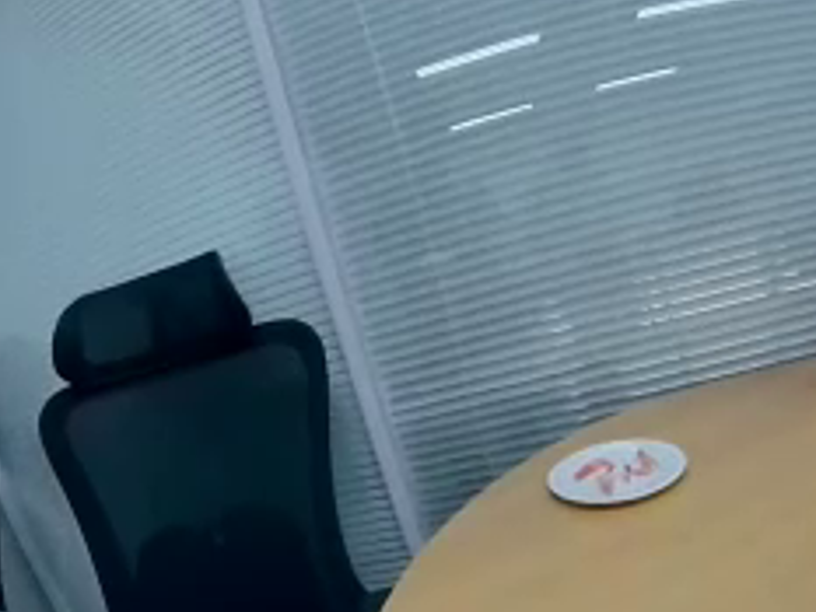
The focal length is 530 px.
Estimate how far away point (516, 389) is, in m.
0.874
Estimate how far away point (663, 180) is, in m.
0.744
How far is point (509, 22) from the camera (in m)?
0.724
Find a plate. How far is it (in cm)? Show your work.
Position in the image: (621, 477)
Endpoints: (548, 472), (681, 472)
Size in pixels = 681 − 548 = 133 px
Actual size ≈ 15.0 cm
Distance = focal length × actual size / size in pixels = 530 × 15.0 / 133 = 59.8 cm
